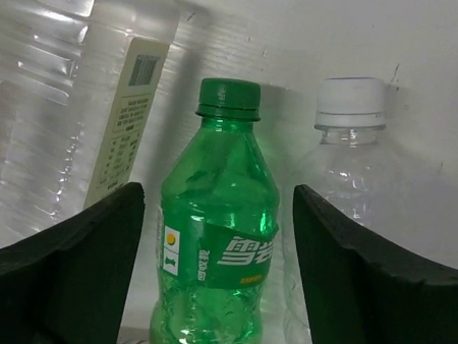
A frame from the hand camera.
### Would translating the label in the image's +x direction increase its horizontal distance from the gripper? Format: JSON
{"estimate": false}

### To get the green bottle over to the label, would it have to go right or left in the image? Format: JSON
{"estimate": "left"}

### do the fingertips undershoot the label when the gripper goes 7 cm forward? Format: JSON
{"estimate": false}

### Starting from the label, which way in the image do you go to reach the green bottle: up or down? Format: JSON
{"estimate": "down"}

